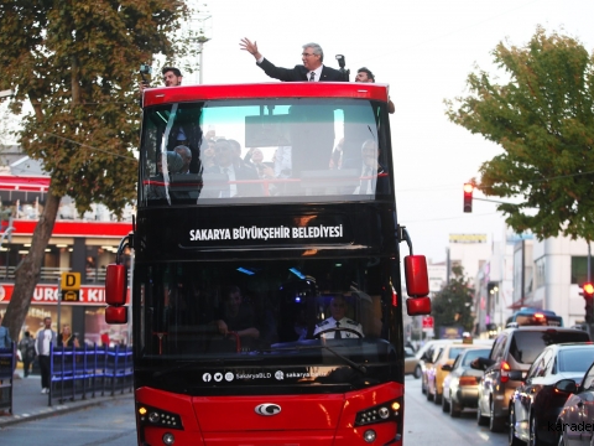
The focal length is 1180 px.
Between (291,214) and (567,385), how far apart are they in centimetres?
301

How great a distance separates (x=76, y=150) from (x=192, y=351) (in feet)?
70.8

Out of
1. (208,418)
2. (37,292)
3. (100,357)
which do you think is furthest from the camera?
(37,292)

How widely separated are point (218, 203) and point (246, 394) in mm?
1638

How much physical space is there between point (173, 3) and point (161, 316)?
2329 cm

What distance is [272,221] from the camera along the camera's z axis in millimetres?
10040

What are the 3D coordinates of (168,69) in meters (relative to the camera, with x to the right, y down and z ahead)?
(-1.31, -1.57, 12.09)

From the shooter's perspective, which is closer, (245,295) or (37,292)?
(245,295)

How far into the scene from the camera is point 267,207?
10.1 metres

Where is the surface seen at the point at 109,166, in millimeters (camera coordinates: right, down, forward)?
(-4856, -1458, 30573)

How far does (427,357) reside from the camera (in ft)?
110

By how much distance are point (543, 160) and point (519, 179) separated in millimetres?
1122

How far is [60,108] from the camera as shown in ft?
103

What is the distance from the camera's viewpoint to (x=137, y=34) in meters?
31.7

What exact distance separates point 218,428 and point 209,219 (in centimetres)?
174

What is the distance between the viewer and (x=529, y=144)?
34986 millimetres

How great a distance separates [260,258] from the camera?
32.8ft

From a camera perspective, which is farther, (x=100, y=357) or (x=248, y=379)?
(x=100, y=357)

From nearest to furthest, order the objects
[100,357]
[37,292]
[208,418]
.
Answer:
[208,418] → [100,357] → [37,292]

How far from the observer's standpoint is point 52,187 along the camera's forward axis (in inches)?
1233

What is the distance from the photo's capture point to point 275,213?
1005 centimetres

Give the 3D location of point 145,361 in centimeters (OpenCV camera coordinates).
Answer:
(-127, 116, 990)
